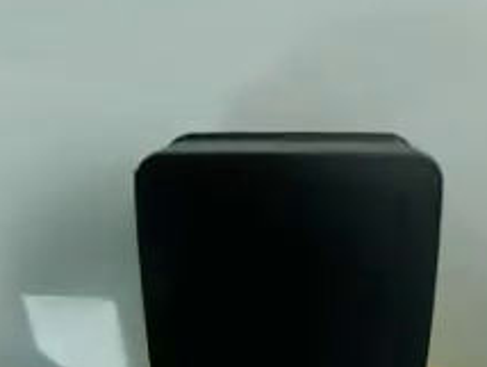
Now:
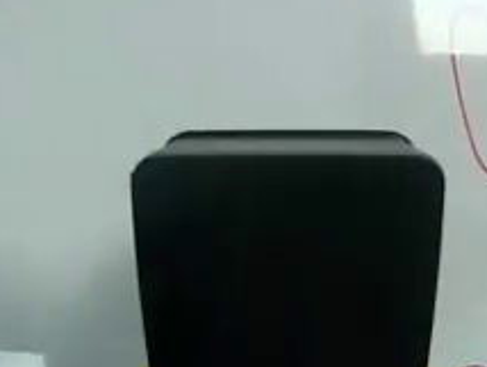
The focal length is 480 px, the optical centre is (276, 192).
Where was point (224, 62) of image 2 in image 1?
[233, 53]
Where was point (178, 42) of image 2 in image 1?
[159, 21]
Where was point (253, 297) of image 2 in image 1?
moved
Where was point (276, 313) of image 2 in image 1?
moved
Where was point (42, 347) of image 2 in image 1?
out of view
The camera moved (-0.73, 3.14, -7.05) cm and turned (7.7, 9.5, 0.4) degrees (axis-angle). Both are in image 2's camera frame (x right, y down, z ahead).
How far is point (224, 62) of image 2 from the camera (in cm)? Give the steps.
Match in image 1: (233, 53)
Lens distortion: small
Without the rotation = (233, 53) rotated by (-7.7, -9.5, -0.4) degrees = (152, 118)
Parallax in x = 152 − 224 = -72 px
Pixels from centre = 152 − 276 = -124 px
Depth = (focal length × move right − pixels from centre × move ahead) / parallax = (480 × (-0.73) − (-124) × (-7.05)) / (-72) = (-350.4 − 874.2) / (-72) = -1224.6 / (-72) = 17.0 cm
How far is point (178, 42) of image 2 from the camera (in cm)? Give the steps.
Match in image 1: (159, 21)
Lens distortion: too large to triangulate
Estimated depth ≈ 17.2 cm
